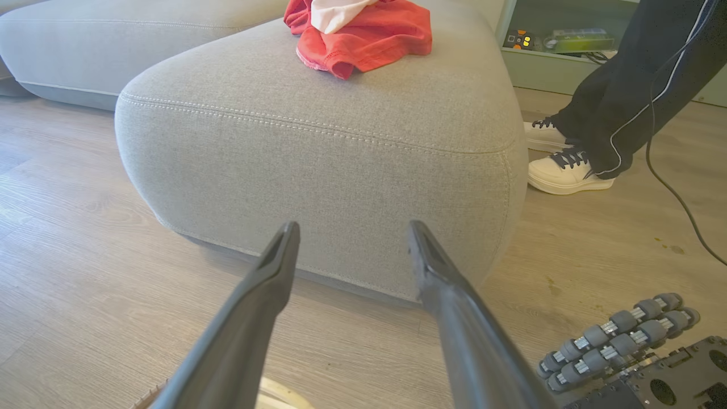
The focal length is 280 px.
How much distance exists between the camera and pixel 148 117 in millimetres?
331

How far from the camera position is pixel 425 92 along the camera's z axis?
0.998ft

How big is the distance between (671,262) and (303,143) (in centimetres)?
83.4

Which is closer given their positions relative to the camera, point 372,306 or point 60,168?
point 372,306

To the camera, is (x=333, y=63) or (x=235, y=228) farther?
(x=235, y=228)

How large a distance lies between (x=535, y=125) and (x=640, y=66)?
333mm

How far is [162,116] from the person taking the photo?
326 millimetres

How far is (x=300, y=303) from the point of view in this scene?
48.7cm

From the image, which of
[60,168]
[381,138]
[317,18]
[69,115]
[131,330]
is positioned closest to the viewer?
[381,138]

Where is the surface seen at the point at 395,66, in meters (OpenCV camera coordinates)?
(0.041, -0.160, 0.340)

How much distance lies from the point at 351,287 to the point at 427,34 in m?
0.37

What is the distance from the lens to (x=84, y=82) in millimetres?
848

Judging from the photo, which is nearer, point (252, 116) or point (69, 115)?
point (252, 116)

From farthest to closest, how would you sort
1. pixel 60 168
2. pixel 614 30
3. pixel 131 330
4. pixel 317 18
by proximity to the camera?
pixel 614 30
pixel 60 168
pixel 131 330
pixel 317 18

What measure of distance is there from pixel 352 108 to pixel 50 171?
37.85 inches

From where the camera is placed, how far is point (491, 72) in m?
0.37

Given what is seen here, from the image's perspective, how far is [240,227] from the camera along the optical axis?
391mm

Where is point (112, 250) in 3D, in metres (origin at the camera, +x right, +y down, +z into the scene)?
(-0.510, 0.111, 0.551)

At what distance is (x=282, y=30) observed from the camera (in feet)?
1.48

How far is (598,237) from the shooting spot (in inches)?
25.00

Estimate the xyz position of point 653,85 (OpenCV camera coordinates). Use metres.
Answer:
(0.622, -0.236, 0.558)

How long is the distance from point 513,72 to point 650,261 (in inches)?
40.16

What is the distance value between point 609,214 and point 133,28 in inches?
52.49
